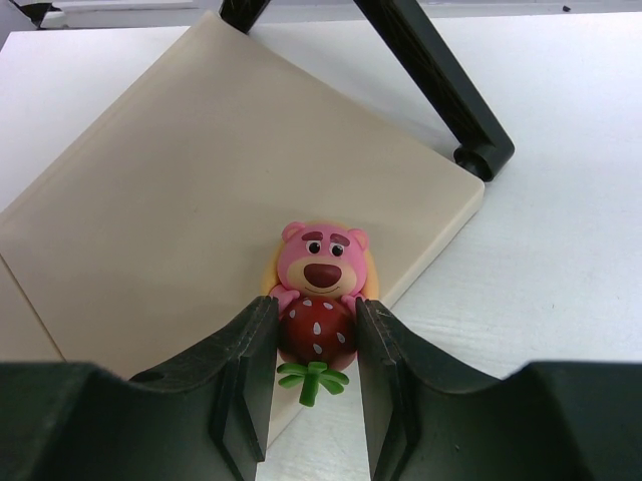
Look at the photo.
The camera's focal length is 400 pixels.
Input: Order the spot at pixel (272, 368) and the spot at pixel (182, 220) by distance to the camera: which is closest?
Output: the spot at pixel (272, 368)
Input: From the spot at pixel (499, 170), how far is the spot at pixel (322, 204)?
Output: 0.101 m
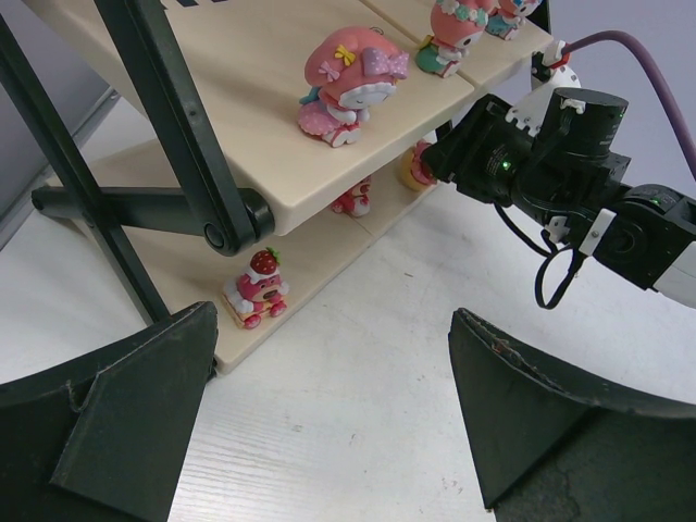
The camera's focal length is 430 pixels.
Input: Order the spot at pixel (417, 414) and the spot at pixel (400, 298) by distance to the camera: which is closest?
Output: the spot at pixel (417, 414)
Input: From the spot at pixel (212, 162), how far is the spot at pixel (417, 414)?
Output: 0.334 m
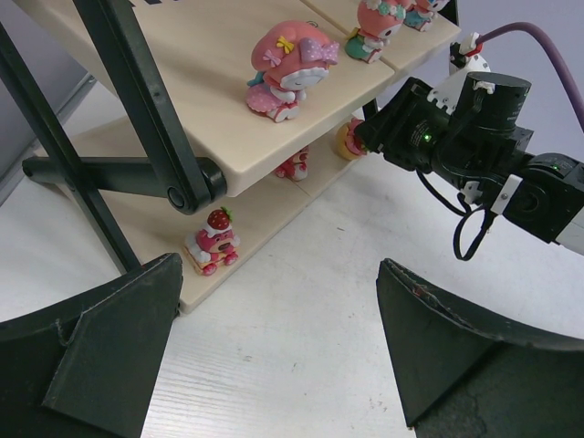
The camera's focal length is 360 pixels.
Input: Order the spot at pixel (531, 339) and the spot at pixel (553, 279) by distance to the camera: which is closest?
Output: the spot at pixel (531, 339)
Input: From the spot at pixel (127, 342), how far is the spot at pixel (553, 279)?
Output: 0.753 m
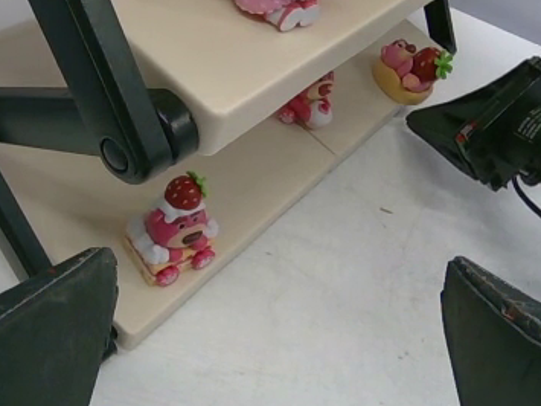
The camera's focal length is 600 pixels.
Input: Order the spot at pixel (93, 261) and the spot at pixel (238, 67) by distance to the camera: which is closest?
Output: the spot at pixel (93, 261)
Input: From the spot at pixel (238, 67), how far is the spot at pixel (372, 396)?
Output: 0.289 m
